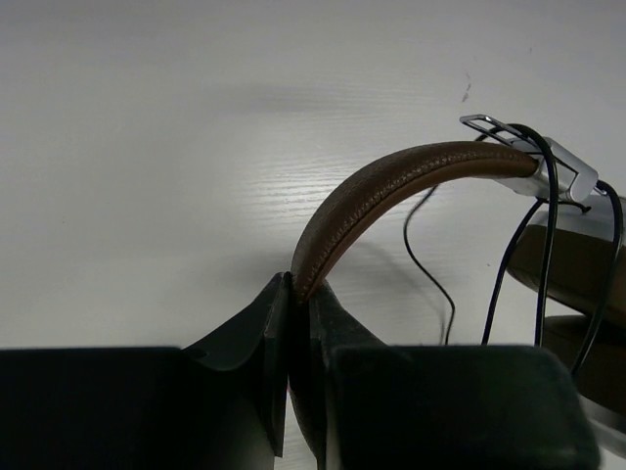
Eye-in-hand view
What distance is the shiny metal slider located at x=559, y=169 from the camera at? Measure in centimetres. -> roughly 13.4 centimetres
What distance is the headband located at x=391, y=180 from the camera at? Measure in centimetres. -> roughly 12.3 centimetres
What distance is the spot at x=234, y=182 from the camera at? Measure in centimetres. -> roughly 28.6 centimetres
